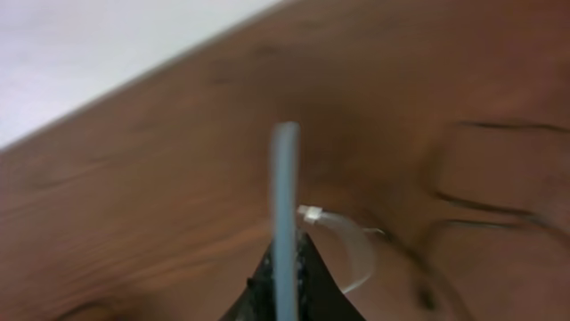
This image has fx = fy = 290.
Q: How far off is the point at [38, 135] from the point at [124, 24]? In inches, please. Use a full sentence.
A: The distance from the point at [124, 24] to the point at [38, 135] is 9.7 inches.
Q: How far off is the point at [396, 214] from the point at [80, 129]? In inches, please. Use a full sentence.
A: The distance from the point at [80, 129] to the point at [396, 214] is 19.2 inches.
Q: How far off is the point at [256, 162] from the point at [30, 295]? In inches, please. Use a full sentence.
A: The distance from the point at [30, 295] to the point at [256, 162] is 13.2 inches.
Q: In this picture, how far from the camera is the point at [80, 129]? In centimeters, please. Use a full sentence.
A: The camera sees the point at [80, 129] at a depth of 46.3 centimeters.
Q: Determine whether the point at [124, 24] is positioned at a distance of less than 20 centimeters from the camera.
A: no
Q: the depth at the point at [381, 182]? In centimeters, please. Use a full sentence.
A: The estimated depth of the point at [381, 182] from the camera is 34.0 centimeters.
